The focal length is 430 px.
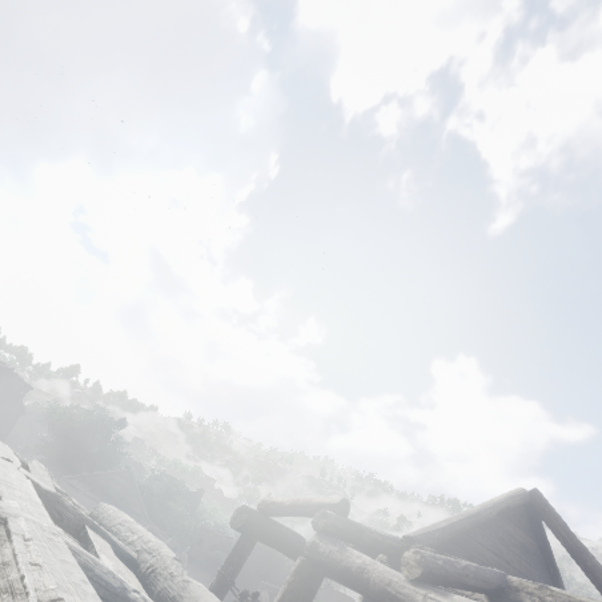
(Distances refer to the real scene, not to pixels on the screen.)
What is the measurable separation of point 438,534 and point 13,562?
10.4m

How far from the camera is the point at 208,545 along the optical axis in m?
43.0

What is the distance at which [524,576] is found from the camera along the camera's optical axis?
40.6ft

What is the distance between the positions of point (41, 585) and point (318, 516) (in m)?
7.49

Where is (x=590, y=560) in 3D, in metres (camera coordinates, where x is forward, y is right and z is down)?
(11.73, 7.43, 6.81)

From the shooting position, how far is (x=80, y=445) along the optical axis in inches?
1922

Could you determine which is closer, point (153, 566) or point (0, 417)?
point (153, 566)

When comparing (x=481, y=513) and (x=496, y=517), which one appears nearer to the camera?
(x=481, y=513)

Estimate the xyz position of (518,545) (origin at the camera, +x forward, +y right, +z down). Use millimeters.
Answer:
(12511, 6029, 6962)

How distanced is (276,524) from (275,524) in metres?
0.05

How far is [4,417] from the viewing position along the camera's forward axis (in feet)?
151

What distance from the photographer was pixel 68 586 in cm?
172

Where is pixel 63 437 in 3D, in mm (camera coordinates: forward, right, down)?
(47611, -28643, 16496)

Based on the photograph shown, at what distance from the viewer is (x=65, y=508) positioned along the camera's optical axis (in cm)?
445

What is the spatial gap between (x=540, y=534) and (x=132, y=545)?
1256 cm

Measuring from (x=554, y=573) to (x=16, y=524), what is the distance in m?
15.6

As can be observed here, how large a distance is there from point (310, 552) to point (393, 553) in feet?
7.50

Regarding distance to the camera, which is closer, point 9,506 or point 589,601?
point 9,506

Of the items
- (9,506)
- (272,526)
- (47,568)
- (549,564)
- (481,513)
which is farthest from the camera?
(549,564)

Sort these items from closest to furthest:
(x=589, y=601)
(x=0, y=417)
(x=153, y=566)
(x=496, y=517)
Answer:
(x=153, y=566)
(x=589, y=601)
(x=496, y=517)
(x=0, y=417)

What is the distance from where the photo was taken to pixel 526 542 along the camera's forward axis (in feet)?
41.9

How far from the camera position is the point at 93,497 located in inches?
1415

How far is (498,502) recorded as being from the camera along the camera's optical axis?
12.0 m
